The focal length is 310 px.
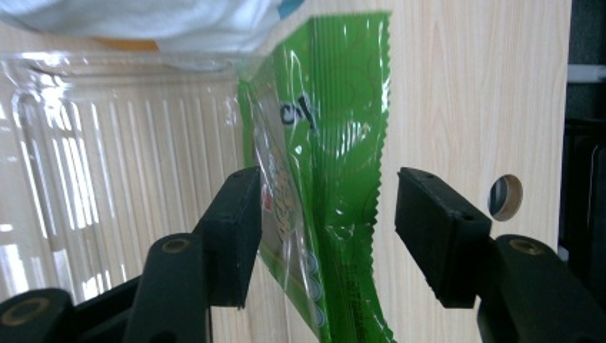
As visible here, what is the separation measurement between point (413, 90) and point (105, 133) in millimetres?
235

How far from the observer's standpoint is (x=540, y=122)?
12.55 inches

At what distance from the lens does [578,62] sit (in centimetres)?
122.9

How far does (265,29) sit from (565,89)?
330mm

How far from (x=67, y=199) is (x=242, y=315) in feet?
0.477

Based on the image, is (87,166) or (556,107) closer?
(87,166)

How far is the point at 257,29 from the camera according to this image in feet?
0.568

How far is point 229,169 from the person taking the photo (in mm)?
223

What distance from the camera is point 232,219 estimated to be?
0.072 meters

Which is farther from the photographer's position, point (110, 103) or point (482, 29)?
point (482, 29)

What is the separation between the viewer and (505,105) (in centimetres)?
29.9

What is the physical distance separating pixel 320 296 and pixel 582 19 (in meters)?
1.683

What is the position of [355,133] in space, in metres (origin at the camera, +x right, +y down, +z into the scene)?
(0.015, -0.011, 0.089)

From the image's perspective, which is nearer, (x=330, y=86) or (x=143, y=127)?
(x=330, y=86)

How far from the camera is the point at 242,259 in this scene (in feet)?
0.251

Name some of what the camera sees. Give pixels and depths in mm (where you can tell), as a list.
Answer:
- clear plastic tray (107, 177)
- green packet (322, 177): 92 mm

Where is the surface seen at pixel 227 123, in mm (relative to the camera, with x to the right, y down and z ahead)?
(-52, -33, 219)

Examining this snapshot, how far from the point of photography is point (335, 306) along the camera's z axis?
0.316 ft
